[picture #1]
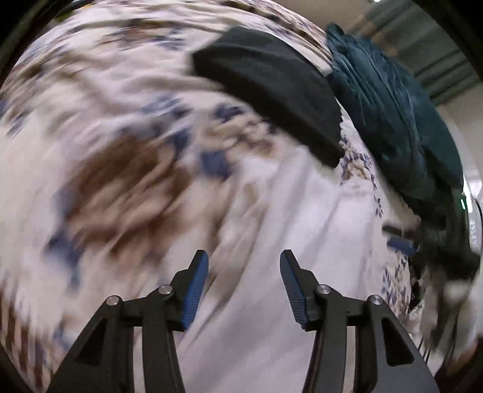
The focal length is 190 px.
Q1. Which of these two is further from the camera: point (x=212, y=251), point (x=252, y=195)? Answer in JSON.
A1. {"value": "point (x=252, y=195)"}

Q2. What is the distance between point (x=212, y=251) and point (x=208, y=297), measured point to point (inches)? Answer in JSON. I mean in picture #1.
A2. {"value_in": 1.8}

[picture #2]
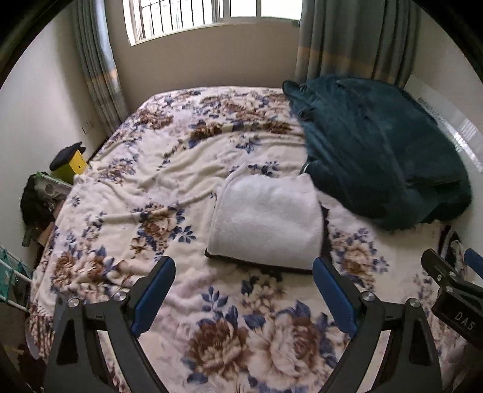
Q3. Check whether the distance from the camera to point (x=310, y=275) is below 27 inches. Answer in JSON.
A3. {"value": true}

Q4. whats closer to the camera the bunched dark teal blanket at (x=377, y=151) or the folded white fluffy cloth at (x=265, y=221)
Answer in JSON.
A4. {"value": "folded white fluffy cloth"}

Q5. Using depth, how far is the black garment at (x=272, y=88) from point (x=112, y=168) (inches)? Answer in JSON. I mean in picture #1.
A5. {"value_in": 9.4}

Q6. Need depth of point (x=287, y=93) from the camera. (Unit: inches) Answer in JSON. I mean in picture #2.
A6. {"value_in": 33.9}

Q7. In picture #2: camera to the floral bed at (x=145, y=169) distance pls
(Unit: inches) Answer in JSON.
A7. {"value_in": 23.3}

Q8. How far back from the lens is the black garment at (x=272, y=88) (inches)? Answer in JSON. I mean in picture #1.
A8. {"value_in": 9.2}

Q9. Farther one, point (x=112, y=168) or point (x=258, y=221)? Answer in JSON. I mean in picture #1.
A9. {"value": "point (x=258, y=221)"}

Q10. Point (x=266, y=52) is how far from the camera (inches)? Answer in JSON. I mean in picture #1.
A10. {"value_in": 9.9}

